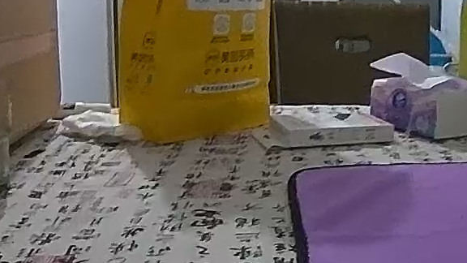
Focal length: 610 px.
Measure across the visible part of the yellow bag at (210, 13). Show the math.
Real span ≈ 18.4 cm
Opposite edges: (122, 12), (268, 15)
Span in pixels = sqrt((268 - 122)^2 + (15 - 12)^2) = 146 px
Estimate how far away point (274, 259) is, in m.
0.396
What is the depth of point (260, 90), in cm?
78.5
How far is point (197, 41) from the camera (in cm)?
68.0
